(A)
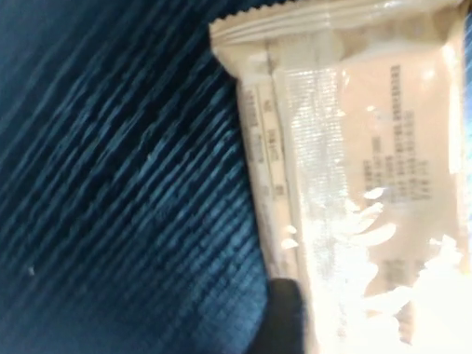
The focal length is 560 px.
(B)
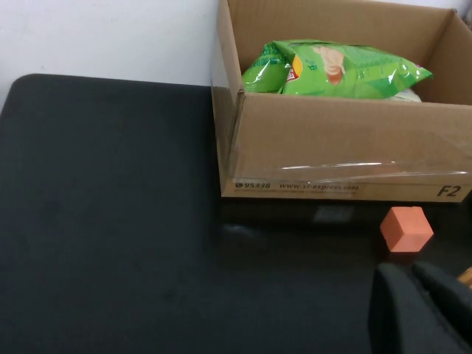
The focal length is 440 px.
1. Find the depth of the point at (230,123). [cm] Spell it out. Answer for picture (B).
Forty-five centimetres.
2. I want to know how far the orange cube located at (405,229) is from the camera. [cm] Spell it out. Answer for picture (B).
Forty-nine centimetres.
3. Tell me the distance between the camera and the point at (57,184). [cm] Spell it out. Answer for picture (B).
Fifty centimetres.
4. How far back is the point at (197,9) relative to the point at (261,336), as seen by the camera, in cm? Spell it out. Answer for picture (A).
Seven centimetres.
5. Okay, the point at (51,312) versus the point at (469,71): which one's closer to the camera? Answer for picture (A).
The point at (469,71).
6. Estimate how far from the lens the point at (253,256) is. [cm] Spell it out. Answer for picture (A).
Eighteen centimetres.
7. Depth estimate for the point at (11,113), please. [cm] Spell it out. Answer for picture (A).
Seventeen centimetres.
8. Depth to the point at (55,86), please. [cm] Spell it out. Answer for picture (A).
Sixteen centimetres.
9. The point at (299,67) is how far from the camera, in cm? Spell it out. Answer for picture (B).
Forty-five centimetres.
